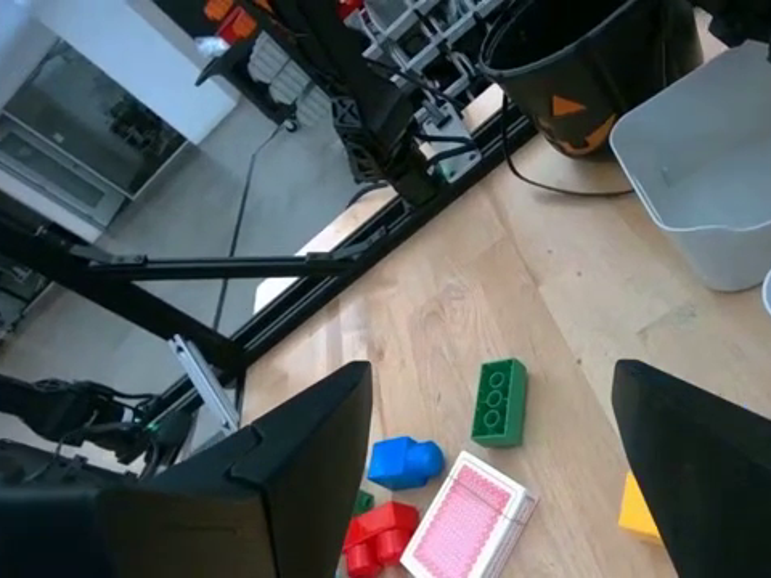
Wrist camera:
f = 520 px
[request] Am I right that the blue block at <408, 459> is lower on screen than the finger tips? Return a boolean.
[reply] true
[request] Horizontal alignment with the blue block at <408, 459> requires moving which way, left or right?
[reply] left
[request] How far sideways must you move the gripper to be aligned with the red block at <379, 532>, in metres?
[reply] left: 0.056 m
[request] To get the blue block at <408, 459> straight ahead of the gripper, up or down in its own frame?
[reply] down
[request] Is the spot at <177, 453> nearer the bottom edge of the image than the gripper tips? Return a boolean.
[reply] true
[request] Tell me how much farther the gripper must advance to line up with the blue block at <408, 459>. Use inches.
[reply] 9.4 in
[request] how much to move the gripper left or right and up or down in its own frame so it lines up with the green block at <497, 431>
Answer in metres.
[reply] right: 0.030 m and down: 0.174 m
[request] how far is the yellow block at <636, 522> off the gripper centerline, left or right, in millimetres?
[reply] right: 93 mm
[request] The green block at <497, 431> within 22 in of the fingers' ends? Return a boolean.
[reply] true
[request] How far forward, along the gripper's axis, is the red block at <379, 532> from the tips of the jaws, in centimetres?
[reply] 20.1 cm
